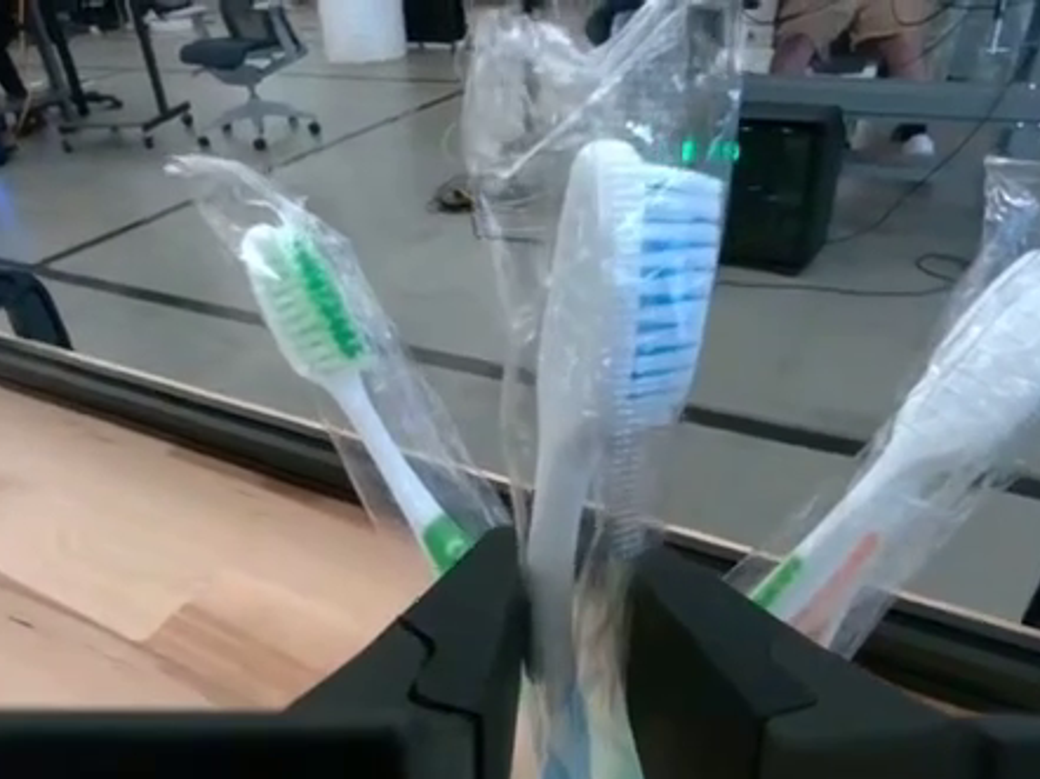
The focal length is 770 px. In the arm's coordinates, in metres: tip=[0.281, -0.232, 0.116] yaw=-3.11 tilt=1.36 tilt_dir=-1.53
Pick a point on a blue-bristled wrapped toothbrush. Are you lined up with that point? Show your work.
Blue-bristled wrapped toothbrush: pixel (617, 307)
Spot straight below the gripper: (568, 556)
Gap right in the picture ~ 0.007 m
Gap up in the picture ~ -0.001 m
Picture right, in the arm's axes = (cos(yaw), sin(yaw)) = (cos(-3.11), sin(-3.11)) = (-1.000, -0.032)
Picture up, in the arm's axes = (-sin(yaw), cos(yaw)) = (0.032, -1.000)
Move = gap right * picture right + gap up * picture up = 0.007 * (-1.000, -0.032) + (-0.001) * (0.032, -1.000) = (-0.007, 0.001) m
Target = tip + move = (0.281, -0.232) + (-0.007, 0.001) = (0.274, -0.231) m
Length of the move = sqrt((-0.007)**2 + 0.001**2) = 0.007 m
Lined up (within 0.02 m)? 0.007 < 0.02, so yes
